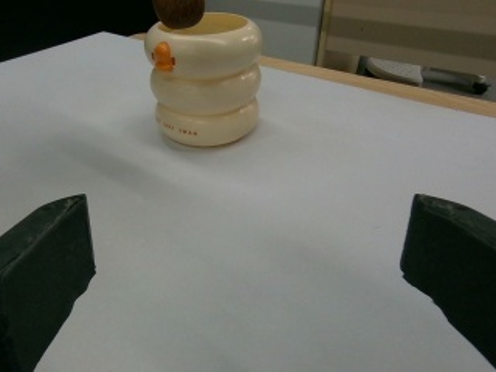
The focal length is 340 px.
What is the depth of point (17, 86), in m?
0.459
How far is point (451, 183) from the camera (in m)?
0.264
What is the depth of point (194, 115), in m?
0.295
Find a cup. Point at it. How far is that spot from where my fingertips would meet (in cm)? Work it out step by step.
Where the fingertips would meet: pixel (243, 205), depth ≈ 11.2 cm
Cup: pixel (203, 56), depth ≈ 26.0 cm
Ahead = object depth − fingertip depth = 26.0 − 11.2 = 14.8 cm
Right of the fingertips ≈ -1.9 cm
Down from the fingertips ≈ -10.6 cm
Distance = √(ahead² + right² + down²) = √(14.8² + (-1.9)² + (-10.6)²) = 18.3 cm
